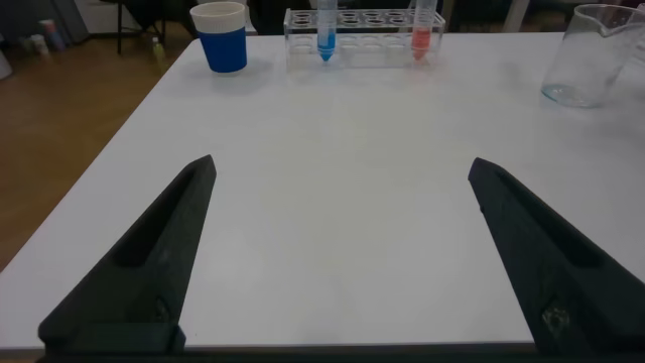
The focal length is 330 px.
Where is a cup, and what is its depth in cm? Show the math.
Pixel: (223, 58)
Edges: (199, 37), (245, 36)
Apparent size = √((245 - 199)² + (37 - 36)²) = 46 px
Actual size ≈ 6.6 cm
Distance from the camera = focal length · actual size / apparent size = 330 · 6.6 / 46 = 47.3 cm
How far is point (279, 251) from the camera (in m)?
0.265
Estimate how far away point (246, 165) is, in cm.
34.5
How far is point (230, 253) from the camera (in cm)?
26.4
